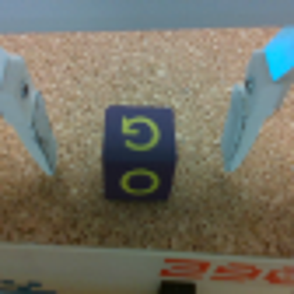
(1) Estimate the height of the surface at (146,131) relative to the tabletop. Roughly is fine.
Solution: 3 centimetres.
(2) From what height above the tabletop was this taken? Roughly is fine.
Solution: 17 centimetres.
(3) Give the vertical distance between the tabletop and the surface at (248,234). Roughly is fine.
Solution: 0 centimetres.
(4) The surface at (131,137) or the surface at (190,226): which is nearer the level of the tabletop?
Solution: The surface at (190,226).
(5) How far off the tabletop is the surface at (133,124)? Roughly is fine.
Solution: 4 centimetres.
